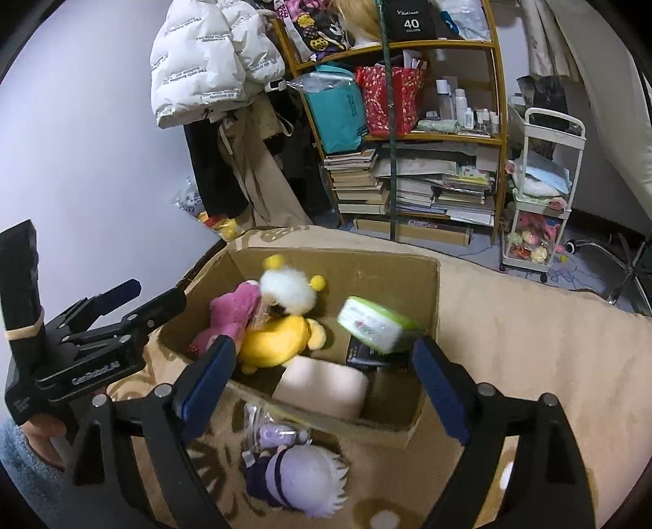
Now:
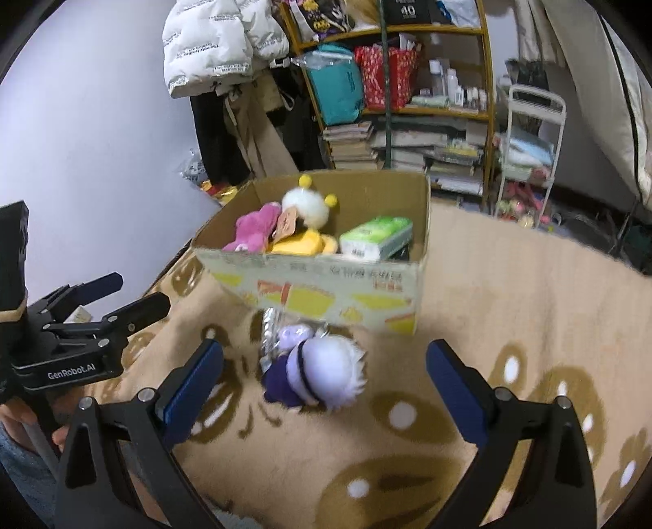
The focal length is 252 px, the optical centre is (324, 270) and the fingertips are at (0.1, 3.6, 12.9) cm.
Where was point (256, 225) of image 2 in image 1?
[231, 311]
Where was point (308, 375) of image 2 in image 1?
[285, 492]
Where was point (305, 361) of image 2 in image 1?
[282, 478]
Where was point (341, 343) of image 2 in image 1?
[322, 460]
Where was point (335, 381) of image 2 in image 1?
[313, 498]
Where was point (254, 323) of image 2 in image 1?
[236, 412]
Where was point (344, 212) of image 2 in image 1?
[334, 293]
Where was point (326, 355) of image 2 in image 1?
[304, 475]
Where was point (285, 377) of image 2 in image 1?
[265, 484]
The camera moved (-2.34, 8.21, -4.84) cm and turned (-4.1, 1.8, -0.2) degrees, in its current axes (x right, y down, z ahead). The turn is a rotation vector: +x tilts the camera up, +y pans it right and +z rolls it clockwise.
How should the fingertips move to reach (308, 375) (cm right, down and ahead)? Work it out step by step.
Same point in image 1: (285, 492)
Lens distortion: too large to triangulate
Depth by eye ≈ 20.6 cm
Right of the camera ≈ -1.4 cm
Down from the camera ≈ 9.2 cm
Offset = (right, down, depth) − fingertips = (-1.4, 9.2, 20.6) − (0.1, 3.6, 12.9) = (-1.5, 5.6, 7.7) cm
Between the fingers? no
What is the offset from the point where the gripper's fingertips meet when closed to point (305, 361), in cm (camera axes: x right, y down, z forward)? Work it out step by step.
Same point in image 1: (282, 478)
Lens distortion: too large to triangulate
Depth by eye ≈ 21.3 cm
Right of the camera ≈ -1.8 cm
Down from the camera ≈ 8.1 cm
Offset = (right, down, depth) − fingertips = (-1.8, 8.1, 21.3) − (0.1, 3.6, 12.9) = (-1.9, 4.5, 8.4) cm
Between the fingers? no
